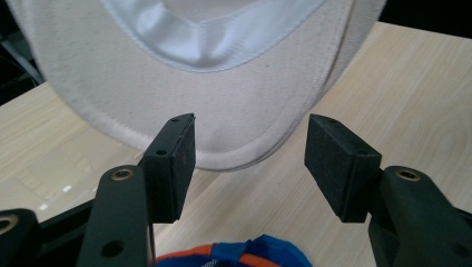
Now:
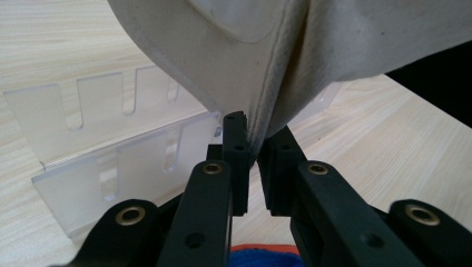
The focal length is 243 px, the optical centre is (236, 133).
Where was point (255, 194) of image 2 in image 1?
[205, 200]
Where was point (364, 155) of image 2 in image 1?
hidden
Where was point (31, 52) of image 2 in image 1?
[27, 140]
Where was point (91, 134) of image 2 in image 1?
[66, 195]
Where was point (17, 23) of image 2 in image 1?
[16, 120]
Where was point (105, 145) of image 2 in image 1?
[83, 198]
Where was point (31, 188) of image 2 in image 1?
hidden
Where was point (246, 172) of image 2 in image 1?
on the gripper
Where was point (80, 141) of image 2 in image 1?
[61, 203]
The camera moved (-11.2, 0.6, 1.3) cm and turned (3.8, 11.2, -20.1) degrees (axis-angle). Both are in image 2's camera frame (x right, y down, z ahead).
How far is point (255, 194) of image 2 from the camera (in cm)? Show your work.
Match in image 1: (205, 200)
Lens distortion: small
Without the rotation = (205, 200) rotated by (-3.8, -11.2, 20.1) degrees = (128, 197)
Parallax in x = 128 − 255 = -127 px
Pixels from centre = 128 − 236 = -108 px
Depth = (focal length × move right − pixels from centre × move ahead) / parallax = (243 × (-11.2) − (-108) × 1.3) / (-127) = (-2721.6 − (-140.4)) / (-127) = -2581.2 / (-127) = 20.3 cm
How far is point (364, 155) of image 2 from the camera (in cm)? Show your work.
Match in image 1: hidden, so can't triangulate
Depth by eye ≈ 27.5 cm
